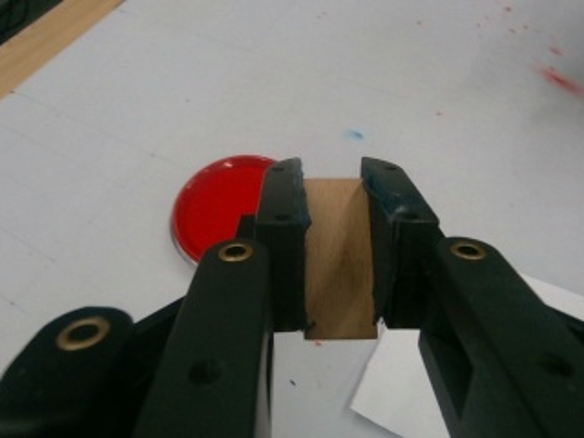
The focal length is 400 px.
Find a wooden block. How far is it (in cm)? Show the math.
Location: (338, 247)
Edges: (341, 179), (341, 338)
Apparent size = 338 − 179 = 159 px
Actual size ≈ 3.9 cm
Depth = focal length × actual size ÷ apparent size = 400 × 3.9 ÷ 159 = 9.8 cm
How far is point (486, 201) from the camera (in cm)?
23.1
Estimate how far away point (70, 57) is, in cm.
33.3
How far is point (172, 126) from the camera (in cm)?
28.2
